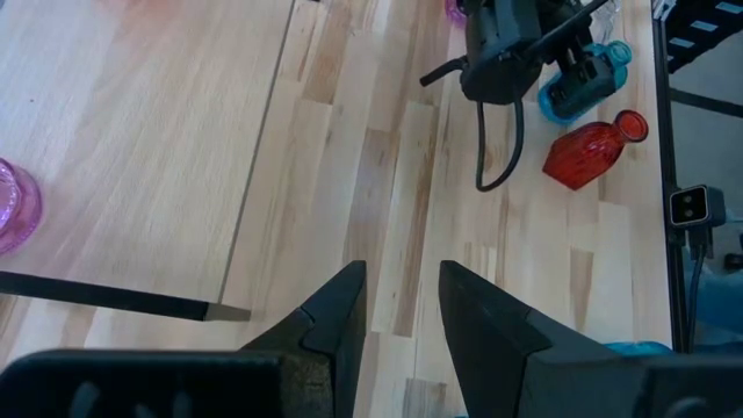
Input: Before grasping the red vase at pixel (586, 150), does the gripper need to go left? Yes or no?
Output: no
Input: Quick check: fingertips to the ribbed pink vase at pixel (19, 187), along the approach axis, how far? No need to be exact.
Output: 5 inches
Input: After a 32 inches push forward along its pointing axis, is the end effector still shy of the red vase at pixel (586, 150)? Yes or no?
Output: no
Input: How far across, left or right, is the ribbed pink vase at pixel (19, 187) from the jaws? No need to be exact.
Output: left 9 inches
